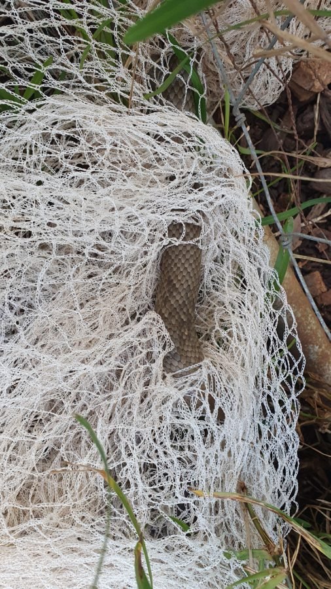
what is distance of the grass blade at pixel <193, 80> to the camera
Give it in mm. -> 626
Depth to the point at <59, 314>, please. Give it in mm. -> 654
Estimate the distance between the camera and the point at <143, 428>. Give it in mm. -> 621
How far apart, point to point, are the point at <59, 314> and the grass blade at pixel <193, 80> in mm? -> 226
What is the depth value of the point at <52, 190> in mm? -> 629
